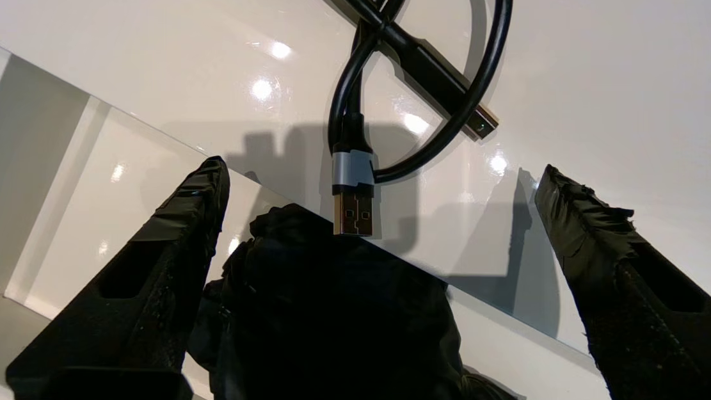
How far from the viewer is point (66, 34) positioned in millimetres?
129

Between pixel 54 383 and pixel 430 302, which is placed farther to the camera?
pixel 430 302

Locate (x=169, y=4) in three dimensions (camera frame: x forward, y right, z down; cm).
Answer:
(12.9, -6.0, -6.3)

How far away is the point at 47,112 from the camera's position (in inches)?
9.31

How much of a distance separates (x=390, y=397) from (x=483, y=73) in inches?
5.48

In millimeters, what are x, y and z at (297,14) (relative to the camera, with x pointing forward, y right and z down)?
(130, -18, -59)

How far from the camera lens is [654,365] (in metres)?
0.076

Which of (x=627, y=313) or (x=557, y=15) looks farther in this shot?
(x=557, y=15)

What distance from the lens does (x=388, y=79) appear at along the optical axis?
0.429 ft

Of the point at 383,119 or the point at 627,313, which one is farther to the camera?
the point at 383,119

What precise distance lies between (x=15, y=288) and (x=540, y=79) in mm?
335

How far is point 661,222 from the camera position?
0.442 feet

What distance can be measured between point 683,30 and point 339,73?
110 mm

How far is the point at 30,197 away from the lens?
25.5 cm

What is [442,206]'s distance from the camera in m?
0.134

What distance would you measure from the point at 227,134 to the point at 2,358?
0.713 feet

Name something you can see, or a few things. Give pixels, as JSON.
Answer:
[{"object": "USB cable", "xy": [412, 77]}]

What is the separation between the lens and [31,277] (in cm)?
27.1
